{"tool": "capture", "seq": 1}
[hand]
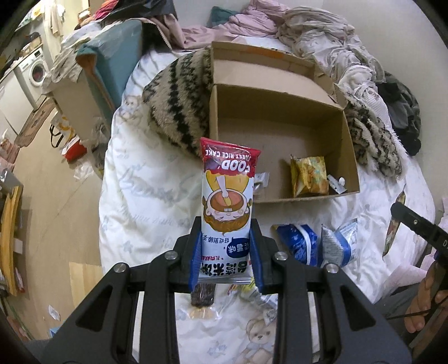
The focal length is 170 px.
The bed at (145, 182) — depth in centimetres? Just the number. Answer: 30.2
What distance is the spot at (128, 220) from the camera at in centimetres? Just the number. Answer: 26.4
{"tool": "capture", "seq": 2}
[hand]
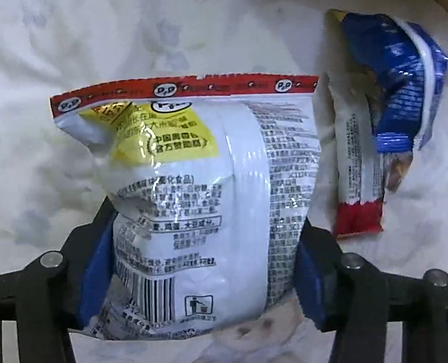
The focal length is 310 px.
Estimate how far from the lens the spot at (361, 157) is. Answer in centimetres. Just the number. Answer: 17.3
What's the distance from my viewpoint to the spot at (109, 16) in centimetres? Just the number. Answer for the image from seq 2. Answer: 14.5
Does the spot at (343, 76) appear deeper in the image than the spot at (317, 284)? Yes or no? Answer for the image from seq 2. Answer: Yes
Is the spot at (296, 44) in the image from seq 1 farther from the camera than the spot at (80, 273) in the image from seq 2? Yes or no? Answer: Yes
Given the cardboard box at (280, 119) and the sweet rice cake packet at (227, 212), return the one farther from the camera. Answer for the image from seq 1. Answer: cardboard box
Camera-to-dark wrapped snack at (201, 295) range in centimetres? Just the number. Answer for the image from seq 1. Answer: 21.9
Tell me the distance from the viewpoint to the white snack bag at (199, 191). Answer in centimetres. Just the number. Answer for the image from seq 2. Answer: 8.3
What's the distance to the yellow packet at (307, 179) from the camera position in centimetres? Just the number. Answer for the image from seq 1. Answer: 31.4
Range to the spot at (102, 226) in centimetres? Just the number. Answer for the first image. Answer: 25.8
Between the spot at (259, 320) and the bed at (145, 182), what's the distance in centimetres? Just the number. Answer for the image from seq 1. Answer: 31.9
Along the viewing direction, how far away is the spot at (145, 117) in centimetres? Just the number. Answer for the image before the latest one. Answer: 38.9
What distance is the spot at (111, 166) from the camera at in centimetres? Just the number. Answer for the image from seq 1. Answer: 32.4
